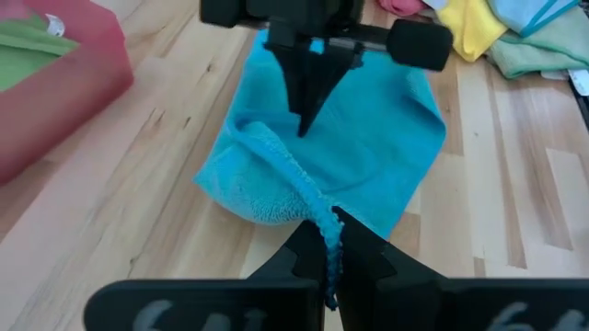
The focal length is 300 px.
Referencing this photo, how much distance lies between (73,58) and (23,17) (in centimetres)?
16.0

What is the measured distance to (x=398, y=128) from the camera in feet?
0.98

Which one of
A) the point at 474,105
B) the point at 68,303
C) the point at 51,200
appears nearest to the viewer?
the point at 68,303

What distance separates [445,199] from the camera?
265 millimetres

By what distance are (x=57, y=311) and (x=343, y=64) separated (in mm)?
259

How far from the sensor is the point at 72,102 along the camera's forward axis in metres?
0.25

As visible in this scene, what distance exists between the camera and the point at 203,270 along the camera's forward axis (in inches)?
8.60

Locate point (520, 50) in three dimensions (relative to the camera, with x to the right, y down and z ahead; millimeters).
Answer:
(270, -144, 357)

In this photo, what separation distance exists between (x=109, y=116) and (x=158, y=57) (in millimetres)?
91

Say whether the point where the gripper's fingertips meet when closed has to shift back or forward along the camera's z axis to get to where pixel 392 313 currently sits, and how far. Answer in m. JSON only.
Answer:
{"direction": "back", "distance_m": 0.060}

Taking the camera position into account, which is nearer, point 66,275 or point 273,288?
point 273,288

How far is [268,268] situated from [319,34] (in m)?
0.18

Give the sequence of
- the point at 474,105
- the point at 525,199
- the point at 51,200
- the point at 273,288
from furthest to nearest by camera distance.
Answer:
the point at 474,105 → the point at 525,199 → the point at 51,200 → the point at 273,288

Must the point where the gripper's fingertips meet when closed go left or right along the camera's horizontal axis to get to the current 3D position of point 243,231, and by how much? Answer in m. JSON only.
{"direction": "left", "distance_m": 0.053}

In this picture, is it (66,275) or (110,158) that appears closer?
(66,275)

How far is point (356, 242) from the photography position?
7.6 centimetres

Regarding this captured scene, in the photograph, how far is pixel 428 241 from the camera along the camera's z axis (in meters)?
0.24

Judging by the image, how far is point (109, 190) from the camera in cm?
24.5

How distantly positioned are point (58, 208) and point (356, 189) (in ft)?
0.79

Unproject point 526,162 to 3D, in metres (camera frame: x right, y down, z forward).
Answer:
(0.230, -0.006, 0.295)

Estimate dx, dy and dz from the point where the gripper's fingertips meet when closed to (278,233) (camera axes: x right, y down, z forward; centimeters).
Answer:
(-2.5, 3.2, 12.8)

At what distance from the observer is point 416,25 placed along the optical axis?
0.596ft

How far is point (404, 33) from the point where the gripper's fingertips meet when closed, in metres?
0.14

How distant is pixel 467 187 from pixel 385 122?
0.319ft

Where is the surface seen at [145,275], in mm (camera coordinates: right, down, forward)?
(-109, 77, 213)

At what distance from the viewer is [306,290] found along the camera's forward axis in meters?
0.04

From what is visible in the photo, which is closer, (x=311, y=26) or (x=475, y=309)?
(x=475, y=309)
